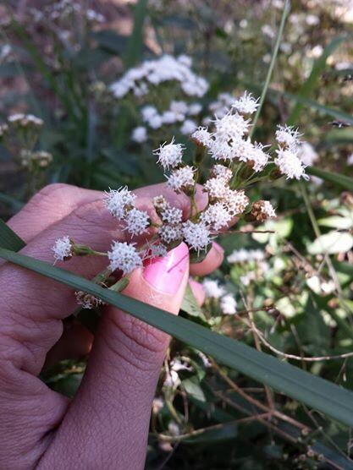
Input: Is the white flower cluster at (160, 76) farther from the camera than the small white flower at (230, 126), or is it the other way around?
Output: the white flower cluster
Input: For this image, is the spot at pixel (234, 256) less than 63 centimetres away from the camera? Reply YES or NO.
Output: YES
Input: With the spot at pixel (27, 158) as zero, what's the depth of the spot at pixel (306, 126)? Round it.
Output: by 7 centimetres
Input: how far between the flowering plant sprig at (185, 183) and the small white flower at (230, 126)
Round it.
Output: It's about 2 centimetres.
